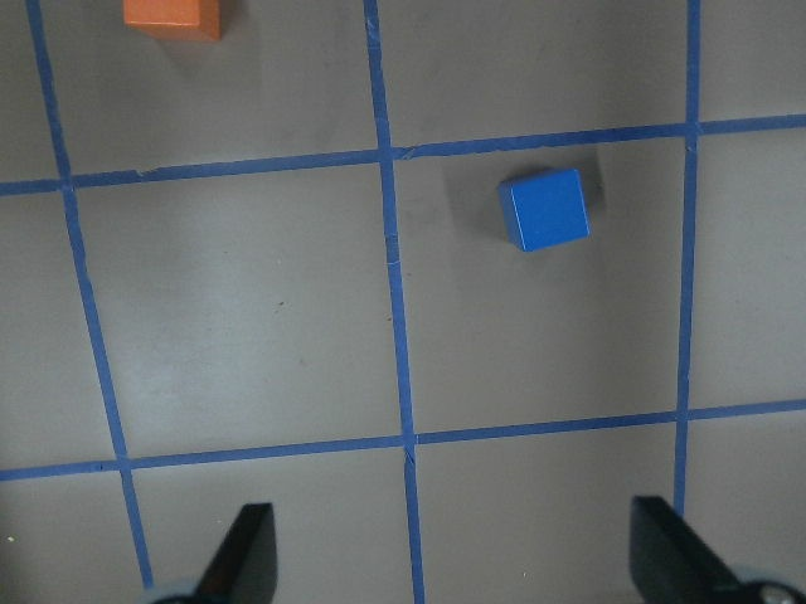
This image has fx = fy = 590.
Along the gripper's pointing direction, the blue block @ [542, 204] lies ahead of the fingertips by 26.2cm.
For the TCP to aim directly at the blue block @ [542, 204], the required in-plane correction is 8.3cm to the right and 9.8cm up.
